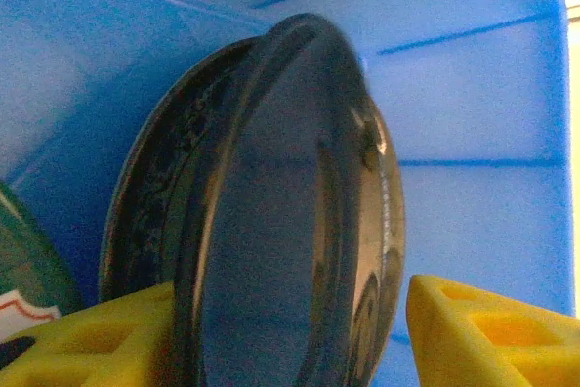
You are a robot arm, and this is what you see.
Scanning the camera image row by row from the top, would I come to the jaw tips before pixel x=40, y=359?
Yes
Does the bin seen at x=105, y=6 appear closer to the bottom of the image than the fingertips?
No
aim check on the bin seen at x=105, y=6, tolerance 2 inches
No
